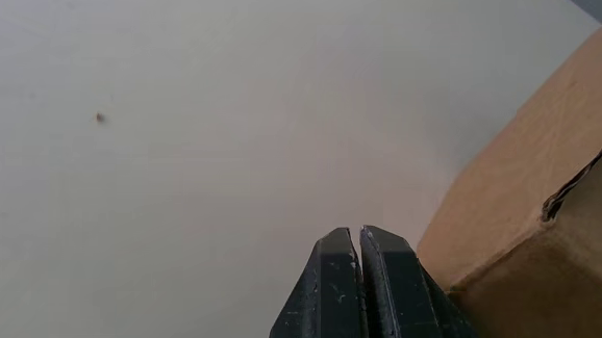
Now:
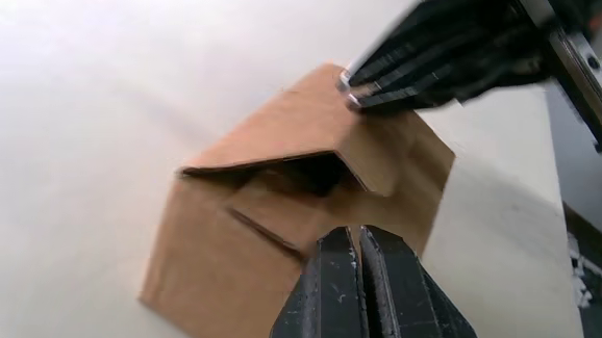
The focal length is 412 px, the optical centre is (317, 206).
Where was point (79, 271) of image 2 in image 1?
out of view
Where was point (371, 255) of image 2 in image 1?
on the gripper
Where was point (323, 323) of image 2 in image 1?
on the gripper
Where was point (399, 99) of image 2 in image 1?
moved
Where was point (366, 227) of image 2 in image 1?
on the gripper
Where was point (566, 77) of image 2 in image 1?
out of view
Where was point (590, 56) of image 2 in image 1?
out of view
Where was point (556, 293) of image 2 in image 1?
out of view
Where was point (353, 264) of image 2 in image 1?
on the gripper
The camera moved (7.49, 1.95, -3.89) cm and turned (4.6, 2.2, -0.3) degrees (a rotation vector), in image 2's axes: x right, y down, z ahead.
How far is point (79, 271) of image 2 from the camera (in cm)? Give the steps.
Match in image 1: out of view, so can't triangulate
Depth ≈ 13.6 cm
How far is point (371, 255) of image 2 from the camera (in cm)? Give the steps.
Match in image 1: it moves with the camera, so can't triangulate
Depth ≈ 8.0 cm
